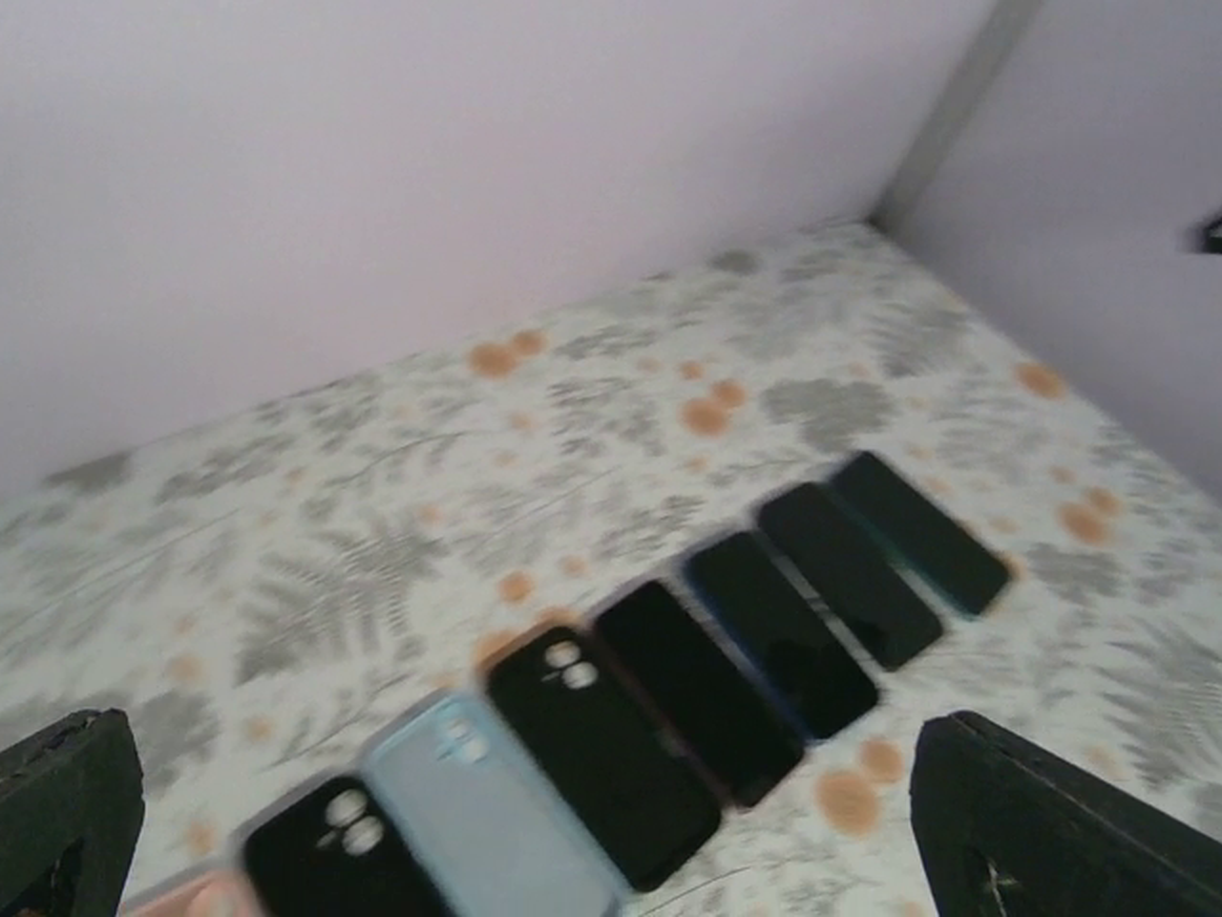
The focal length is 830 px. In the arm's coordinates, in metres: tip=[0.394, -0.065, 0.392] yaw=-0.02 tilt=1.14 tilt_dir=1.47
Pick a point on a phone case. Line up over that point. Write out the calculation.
Phone case: pixel (510, 854)
Spot straight below the gripper: below the image
Error right in the image ≈ 0.054 m
Error up in the image ≈ 0.086 m
Image right, in the arm's axes = (cos(yaw), sin(yaw)) = (cos(-0.02), sin(-0.02)) = (1.000, -0.020)
Image up, in the arm's axes = (-sin(yaw), cos(yaw)) = (0.020, 1.000)
Move = error right * image right + error up * image up = 0.054 * (1.000, -0.020) + 0.086 * (0.020, 1.000) = (0.056, 0.085) m
New position = tip + move = (0.394, -0.065) + (0.056, 0.085) = (0.450, 0.020) m
Distance to move = sqrt(0.056^2 + 0.085^2) = 0.102 m
Already lined up (within 0.02 m)? 0.102 >= 0.02, so no
